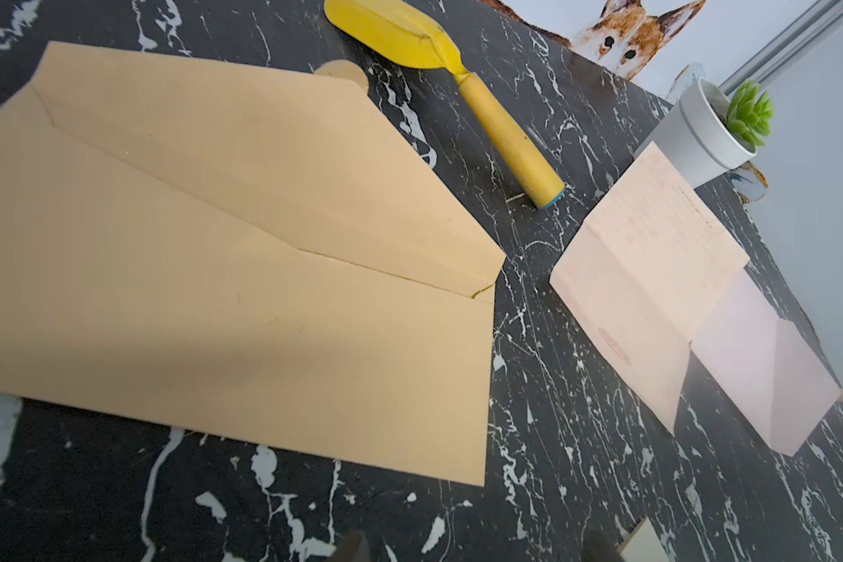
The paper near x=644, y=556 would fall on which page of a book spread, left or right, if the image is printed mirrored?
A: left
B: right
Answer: A
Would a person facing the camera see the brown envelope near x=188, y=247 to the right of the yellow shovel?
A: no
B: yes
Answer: B
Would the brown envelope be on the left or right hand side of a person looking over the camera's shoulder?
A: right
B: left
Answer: B
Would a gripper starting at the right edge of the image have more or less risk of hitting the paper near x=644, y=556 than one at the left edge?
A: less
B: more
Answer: B
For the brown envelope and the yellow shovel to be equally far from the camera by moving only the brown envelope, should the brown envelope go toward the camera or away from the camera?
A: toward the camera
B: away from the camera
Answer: B
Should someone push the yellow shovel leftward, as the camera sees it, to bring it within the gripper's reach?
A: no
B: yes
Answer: A
